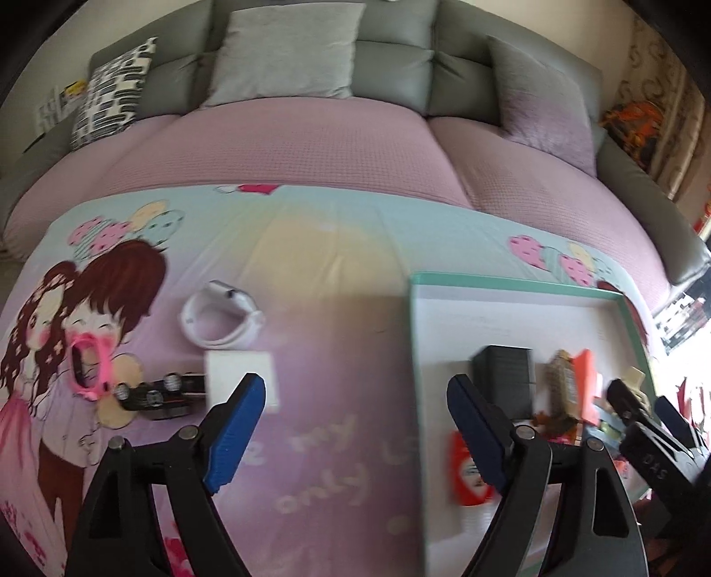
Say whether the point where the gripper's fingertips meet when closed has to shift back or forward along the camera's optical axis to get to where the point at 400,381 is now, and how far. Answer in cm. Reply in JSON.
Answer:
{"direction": "forward", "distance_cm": 4.7}

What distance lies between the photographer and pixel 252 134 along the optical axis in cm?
37.9

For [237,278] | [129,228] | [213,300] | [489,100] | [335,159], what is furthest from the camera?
[489,100]

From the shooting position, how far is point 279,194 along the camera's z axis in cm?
27.9

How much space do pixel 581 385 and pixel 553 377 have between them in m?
0.04

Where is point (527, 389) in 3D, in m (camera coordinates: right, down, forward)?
(0.114, 0.055, 0.147)

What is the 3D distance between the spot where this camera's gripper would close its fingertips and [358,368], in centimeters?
5.1

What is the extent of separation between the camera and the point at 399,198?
0.30 m

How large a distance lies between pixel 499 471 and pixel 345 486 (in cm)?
10.9

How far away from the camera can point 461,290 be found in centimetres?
20.4

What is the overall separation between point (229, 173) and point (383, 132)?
0.28 metres

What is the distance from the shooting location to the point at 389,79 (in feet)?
1.89

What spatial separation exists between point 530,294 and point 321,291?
0.18 metres

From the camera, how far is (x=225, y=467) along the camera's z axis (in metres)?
0.07

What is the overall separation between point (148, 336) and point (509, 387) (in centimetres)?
26.5

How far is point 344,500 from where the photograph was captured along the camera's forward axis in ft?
0.44

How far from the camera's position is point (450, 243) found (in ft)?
0.84

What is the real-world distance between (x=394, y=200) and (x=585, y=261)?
11.28 inches

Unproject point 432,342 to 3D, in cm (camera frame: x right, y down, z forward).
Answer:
(5.7, 2.7, 19.2)

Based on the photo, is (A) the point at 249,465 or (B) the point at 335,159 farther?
(B) the point at 335,159

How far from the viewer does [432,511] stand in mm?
129

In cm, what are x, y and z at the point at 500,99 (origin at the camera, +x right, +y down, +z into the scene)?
(40.8, -57.7, 51.4)

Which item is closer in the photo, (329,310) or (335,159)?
(329,310)

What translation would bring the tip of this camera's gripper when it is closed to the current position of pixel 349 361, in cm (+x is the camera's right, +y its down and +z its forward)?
(-0.3, 0.4, 5.2)

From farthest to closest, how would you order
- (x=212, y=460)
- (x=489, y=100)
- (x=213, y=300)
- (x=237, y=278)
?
1. (x=489, y=100)
2. (x=237, y=278)
3. (x=213, y=300)
4. (x=212, y=460)

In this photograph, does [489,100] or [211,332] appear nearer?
[211,332]

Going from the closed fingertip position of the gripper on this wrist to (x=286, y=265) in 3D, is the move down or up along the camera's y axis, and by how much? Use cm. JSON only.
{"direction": "up", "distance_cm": 6.9}
